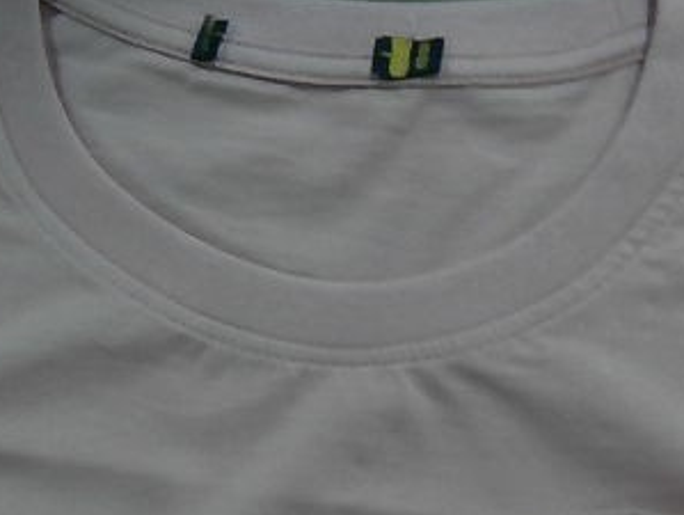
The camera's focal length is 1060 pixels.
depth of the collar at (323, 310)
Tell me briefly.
Close to 24.9 centimeters.
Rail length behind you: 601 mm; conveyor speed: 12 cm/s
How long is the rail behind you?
The rail behind me is 601 mm long.
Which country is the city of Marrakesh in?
Marrakesh is in Morocco.
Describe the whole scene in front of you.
A plain pale grey shirt fills the view, with its round neckline facing up close to the camera. Two small dark green tags, one with a clear yellow-green patch, are at the back of the neck. The fabric has soft folds and creases below the neckline.
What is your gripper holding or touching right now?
Nothing that can be seen.
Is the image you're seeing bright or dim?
Fairly dim and a bit soft.
